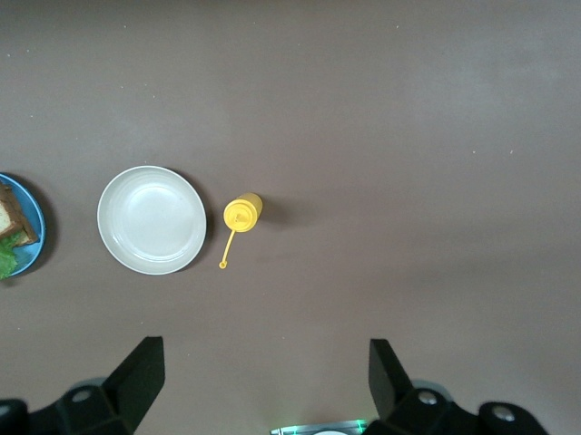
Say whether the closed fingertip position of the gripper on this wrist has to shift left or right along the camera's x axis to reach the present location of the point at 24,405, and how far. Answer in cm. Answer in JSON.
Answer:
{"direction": "left", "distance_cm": 7.4}

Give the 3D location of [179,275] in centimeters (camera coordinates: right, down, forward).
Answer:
(-21.6, 10.9, 66.7)

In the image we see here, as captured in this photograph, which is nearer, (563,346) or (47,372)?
(563,346)

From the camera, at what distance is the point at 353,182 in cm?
62.5

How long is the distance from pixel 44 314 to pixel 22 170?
0.932 ft

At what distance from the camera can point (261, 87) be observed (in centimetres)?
60.4

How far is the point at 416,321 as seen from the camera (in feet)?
2.190

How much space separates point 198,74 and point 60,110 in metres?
0.259

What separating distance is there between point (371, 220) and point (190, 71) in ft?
1.354

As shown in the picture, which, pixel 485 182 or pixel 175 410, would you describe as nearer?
pixel 485 182

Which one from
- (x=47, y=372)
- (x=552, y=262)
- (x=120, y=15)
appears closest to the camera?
(x=120, y=15)

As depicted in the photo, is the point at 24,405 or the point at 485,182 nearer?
the point at 24,405

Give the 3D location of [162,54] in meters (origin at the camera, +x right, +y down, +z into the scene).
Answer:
(-0.225, -0.283, 0.600)

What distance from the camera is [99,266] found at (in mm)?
669

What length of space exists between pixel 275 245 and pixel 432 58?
0.421 meters

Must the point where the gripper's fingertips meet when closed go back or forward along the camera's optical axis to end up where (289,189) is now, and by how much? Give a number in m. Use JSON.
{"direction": "forward", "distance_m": 0.467}

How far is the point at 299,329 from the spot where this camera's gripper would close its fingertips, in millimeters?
537

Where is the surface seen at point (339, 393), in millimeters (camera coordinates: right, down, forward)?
(93, 350, 699)

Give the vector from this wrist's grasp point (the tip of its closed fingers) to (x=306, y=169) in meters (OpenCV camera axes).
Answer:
(0.035, -0.149, 0.460)

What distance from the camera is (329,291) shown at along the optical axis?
662mm

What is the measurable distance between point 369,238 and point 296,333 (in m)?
0.230

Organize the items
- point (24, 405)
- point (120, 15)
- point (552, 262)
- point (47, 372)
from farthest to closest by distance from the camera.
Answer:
point (47, 372) > point (552, 262) > point (120, 15) > point (24, 405)

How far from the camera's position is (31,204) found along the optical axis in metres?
0.639

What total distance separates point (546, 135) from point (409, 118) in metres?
0.239

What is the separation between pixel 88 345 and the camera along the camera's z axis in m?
0.699

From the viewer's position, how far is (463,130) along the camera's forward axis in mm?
605

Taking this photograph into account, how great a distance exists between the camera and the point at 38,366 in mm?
710
